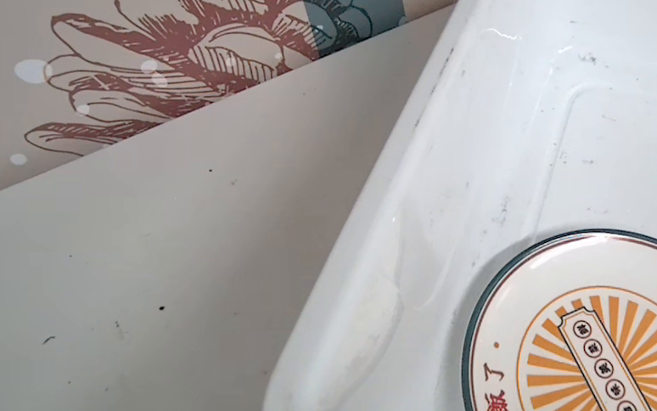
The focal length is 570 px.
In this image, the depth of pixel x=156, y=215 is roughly 44.7 centimetres.
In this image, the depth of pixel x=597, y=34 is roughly 43.8 centimetres.
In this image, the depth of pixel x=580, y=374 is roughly 30.6 centimetres.
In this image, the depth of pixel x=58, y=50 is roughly 45.5 centimetres.
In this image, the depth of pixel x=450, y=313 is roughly 34.0 centimetres.
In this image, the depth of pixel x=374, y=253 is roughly 22.4 centimetres.
